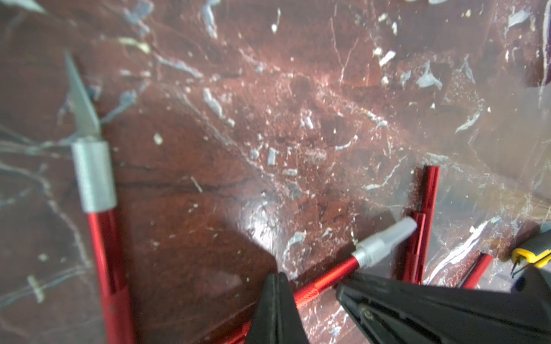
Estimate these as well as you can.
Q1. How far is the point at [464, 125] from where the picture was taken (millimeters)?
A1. Its depth is about 144 millimeters.

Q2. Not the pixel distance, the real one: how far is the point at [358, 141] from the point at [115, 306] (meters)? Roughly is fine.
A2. Roughly 0.12 meters.

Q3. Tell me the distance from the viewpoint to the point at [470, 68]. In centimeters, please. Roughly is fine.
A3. I'd estimate 14 centimeters.

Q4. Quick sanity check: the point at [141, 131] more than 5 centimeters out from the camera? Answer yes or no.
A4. yes

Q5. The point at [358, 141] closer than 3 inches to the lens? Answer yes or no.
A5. no

